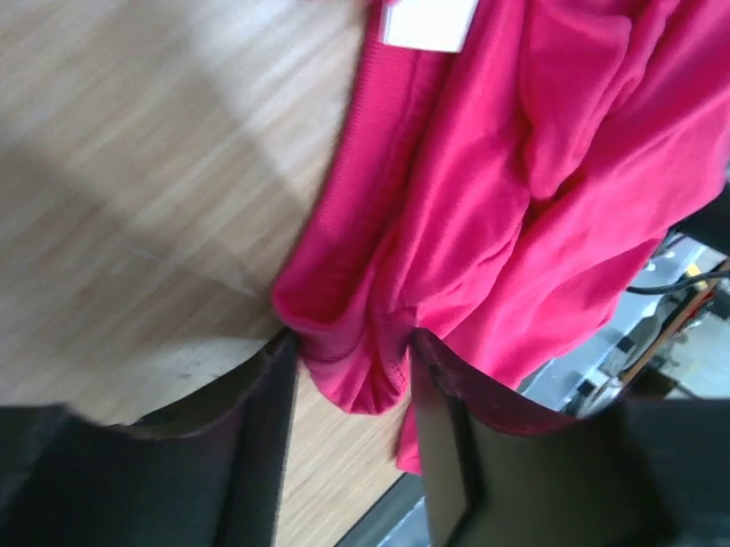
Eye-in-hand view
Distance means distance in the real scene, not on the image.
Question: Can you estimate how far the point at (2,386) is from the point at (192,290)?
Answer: 4.3 cm.

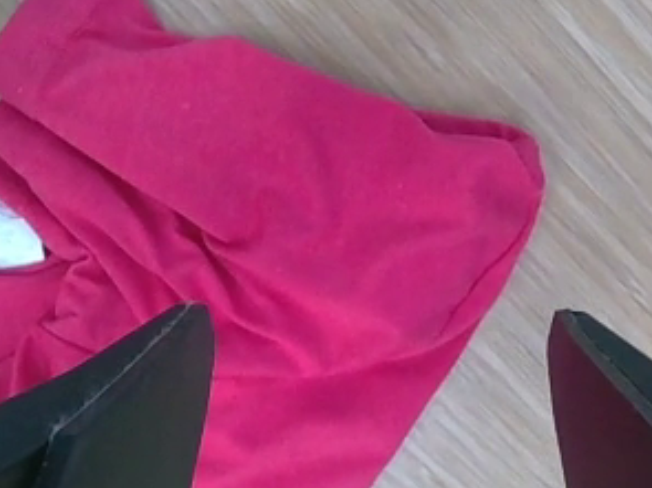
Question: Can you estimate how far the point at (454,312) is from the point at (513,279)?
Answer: 3.1 cm.

